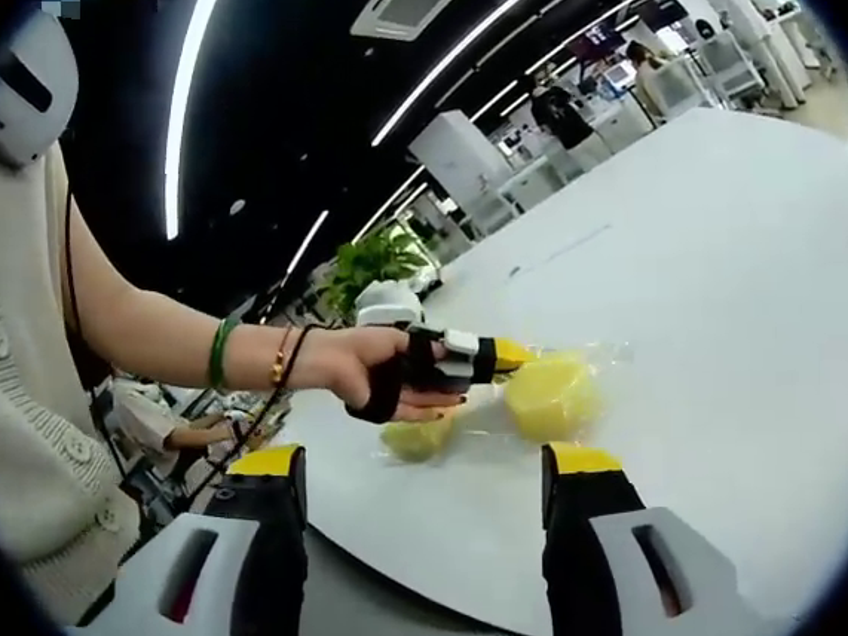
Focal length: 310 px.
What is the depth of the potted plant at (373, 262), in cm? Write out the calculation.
True size ≈ 33.3 cm
Endpoints: (327, 298), (409, 236)
Size in the image = √((409 − 327)² + (298 − 236)²) = 103 px
Depth = focal length × true size ÷ size in the image = 310 × 33.3 ÷ 103 = 100.2 cm
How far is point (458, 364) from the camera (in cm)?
28.8
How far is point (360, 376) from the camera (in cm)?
26.7
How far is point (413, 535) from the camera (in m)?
0.237
